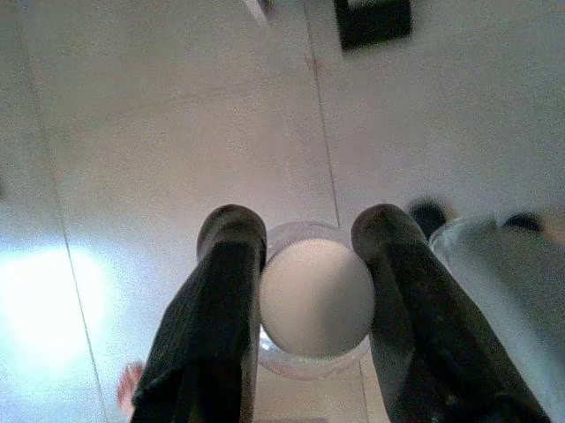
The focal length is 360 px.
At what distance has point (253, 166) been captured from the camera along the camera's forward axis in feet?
2.140

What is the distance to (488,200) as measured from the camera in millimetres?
593

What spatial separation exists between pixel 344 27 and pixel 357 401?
2.132 ft

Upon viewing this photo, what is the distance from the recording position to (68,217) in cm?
74.0

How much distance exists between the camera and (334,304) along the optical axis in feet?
0.256

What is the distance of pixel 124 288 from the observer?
2.421 ft

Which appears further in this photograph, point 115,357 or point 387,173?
point 115,357

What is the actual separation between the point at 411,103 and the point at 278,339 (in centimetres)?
59.4

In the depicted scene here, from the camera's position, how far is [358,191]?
0.625 m

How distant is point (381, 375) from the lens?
0.078 m

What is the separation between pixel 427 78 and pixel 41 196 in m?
0.784

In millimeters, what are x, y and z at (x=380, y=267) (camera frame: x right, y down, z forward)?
(21, 12, 78)

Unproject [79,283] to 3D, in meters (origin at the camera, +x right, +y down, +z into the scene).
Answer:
(-0.438, 0.153, 0.756)

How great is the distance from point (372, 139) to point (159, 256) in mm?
463

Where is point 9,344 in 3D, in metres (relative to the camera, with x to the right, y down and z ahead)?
(-0.625, 0.300, 0.806)

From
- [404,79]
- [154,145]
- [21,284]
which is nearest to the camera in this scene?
[404,79]

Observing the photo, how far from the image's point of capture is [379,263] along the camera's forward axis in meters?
0.079

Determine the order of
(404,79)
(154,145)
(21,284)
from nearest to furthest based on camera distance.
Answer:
(404,79) → (154,145) → (21,284)

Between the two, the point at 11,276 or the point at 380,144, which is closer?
the point at 380,144

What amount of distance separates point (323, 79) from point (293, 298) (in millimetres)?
590

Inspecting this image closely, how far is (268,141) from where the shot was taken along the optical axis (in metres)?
0.641

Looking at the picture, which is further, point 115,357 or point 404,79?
point 115,357

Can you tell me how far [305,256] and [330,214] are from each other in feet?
1.843
